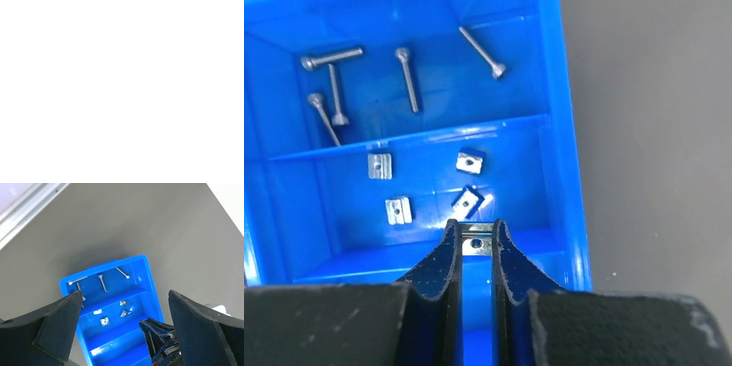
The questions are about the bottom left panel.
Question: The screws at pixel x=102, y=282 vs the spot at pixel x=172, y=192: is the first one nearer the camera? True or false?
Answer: true

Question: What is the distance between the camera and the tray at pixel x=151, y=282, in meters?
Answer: ~0.354 meters

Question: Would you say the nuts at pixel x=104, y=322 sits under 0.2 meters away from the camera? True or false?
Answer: false

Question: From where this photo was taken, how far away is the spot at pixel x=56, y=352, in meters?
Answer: ~0.095 meters

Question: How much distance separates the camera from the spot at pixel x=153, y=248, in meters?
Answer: ~0.451 meters

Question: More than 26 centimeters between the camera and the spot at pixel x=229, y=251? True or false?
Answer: true

